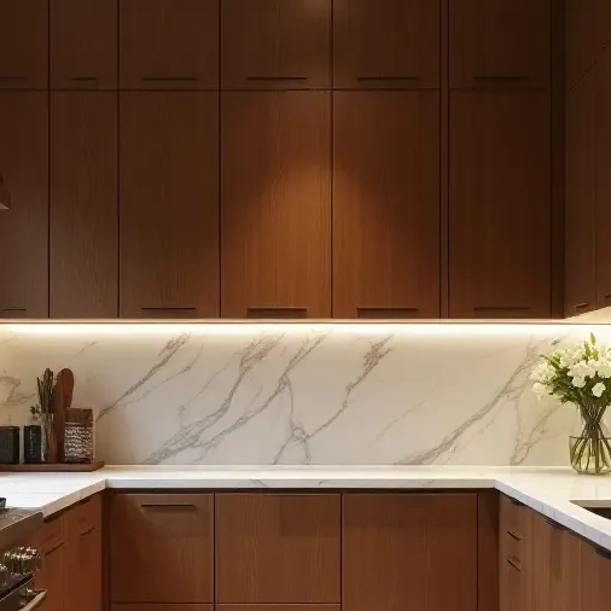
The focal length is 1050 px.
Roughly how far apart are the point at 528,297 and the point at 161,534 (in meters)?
1.58

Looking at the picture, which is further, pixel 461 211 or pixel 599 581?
pixel 461 211

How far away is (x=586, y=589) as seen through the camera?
248 centimetres

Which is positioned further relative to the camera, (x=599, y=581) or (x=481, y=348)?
(x=481, y=348)

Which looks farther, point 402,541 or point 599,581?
point 402,541

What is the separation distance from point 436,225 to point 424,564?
1228 mm

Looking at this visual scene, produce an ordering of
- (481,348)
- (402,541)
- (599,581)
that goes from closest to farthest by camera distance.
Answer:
(599,581) < (402,541) < (481,348)

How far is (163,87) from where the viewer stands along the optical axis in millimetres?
3908

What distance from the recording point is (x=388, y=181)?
12.8 ft

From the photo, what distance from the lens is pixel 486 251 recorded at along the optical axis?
12.7 ft

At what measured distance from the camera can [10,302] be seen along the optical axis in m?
3.87

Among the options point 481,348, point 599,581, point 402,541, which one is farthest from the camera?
point 481,348

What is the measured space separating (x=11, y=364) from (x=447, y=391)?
1744mm

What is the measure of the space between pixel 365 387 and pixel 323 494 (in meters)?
0.72

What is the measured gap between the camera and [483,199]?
3.90 m

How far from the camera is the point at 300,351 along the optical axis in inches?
165

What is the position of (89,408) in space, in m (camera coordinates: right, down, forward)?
(-0.85, 0.41, 4.10)

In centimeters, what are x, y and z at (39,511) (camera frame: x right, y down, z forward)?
(-69, 54, 269)

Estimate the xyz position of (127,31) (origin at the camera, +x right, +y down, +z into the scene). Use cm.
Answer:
(-66, -100, 392)

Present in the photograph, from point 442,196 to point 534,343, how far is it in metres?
0.74

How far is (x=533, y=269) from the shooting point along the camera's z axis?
12.7 ft

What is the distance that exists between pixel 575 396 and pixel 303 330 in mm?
1089

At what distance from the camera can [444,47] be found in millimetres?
3937
